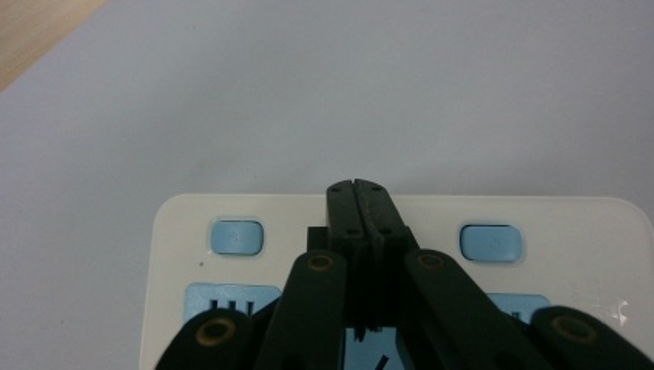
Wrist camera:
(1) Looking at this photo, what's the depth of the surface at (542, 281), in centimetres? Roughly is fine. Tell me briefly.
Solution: The surface at (542, 281) sits about 11 cm away.
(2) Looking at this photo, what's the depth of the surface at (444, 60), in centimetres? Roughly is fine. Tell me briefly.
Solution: The surface at (444, 60) sits about 15 cm away.
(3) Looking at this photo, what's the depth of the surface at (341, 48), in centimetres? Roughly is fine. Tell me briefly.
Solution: The surface at (341, 48) sits about 16 cm away.
